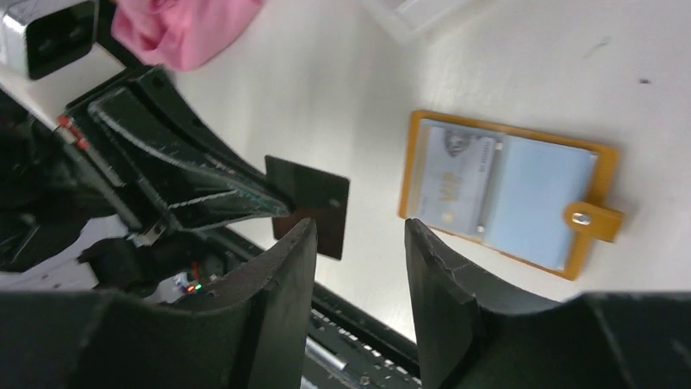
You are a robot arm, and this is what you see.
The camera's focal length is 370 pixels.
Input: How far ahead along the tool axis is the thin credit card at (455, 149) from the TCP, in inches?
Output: 5.4
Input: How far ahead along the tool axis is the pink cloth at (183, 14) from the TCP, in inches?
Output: 14.3
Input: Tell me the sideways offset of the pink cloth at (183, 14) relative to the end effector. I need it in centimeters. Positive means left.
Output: 21.8
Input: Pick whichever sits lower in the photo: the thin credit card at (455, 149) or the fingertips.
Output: the fingertips
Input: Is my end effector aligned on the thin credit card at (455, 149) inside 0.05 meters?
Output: no
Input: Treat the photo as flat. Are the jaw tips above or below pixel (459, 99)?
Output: below
